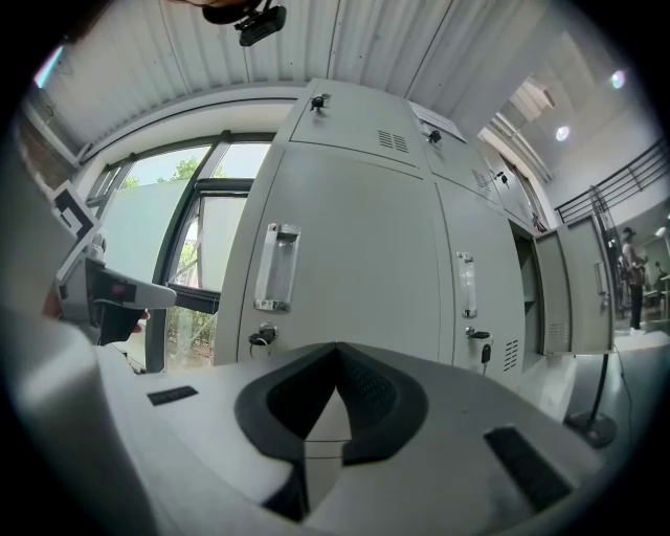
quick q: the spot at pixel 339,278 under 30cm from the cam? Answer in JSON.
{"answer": true}

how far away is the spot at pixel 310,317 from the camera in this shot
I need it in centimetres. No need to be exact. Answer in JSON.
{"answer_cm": 17}

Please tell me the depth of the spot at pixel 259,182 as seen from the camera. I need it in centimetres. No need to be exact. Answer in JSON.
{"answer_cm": 21}

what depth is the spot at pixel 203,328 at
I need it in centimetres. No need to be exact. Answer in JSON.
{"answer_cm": 84}

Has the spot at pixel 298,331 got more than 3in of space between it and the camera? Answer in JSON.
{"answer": true}

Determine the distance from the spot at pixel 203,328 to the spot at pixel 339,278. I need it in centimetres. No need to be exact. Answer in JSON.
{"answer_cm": 119}

